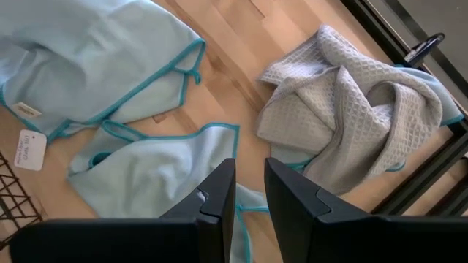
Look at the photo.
What's the actual width across the small white tag at <33, 139>? Use a full sentence. -> In reality, the small white tag at <33, 139> is 3.4 centimeters wide.
Looking at this photo, what's the depth of the grey waffle-weave towel at <352, 112>? Use a full sentence. -> The camera is separated from the grey waffle-weave towel at <352, 112> by 27.1 centimeters.
The small white tag at <33, 139> is how far from the camera? Use a full sentence. -> The small white tag at <33, 139> has a depth from the camera of 30.8 centimeters.
Can you estimate how long the small white tag at <33, 139> is? Use a full sentence. -> The physical length of the small white tag at <33, 139> comes to roughly 4.9 centimeters.
